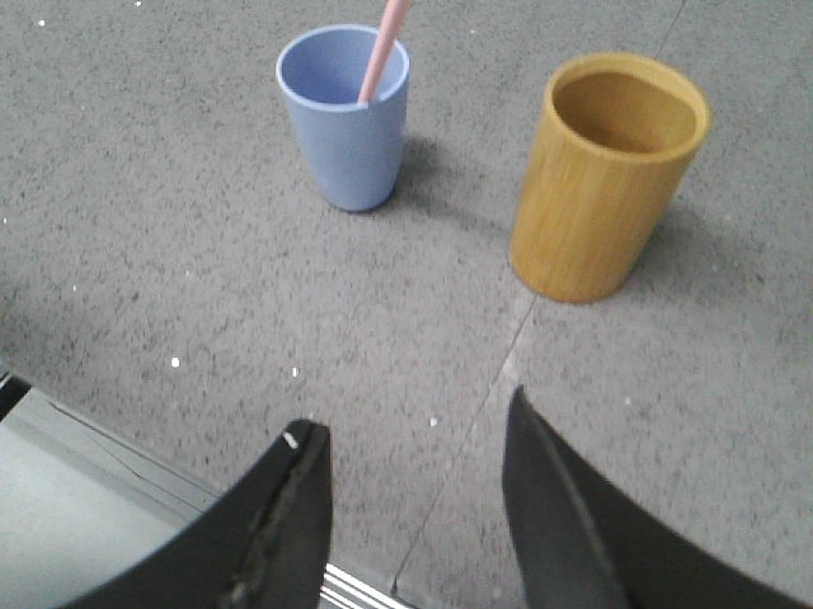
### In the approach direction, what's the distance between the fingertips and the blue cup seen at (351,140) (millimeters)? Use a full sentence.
Measured along the approach axis, the fingertips are short of the blue cup seen at (351,140) by 277 millimeters.

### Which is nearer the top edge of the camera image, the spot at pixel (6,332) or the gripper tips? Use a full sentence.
The spot at pixel (6,332) is closer to the top edge than the gripper tips.

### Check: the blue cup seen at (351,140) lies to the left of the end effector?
Yes

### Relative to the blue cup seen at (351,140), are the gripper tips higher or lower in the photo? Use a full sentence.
The gripper tips are lower in the photo.

